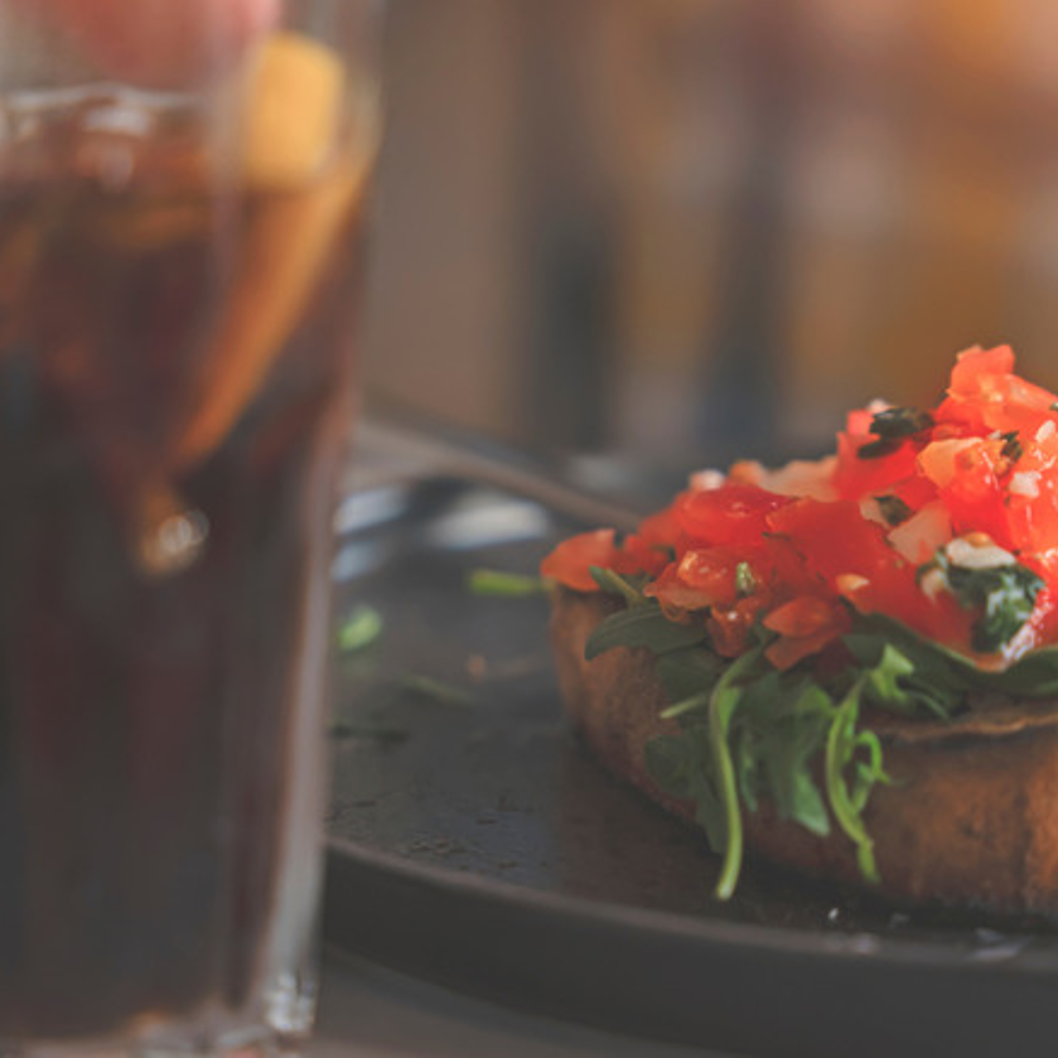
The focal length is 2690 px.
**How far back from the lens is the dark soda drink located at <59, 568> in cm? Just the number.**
31.9

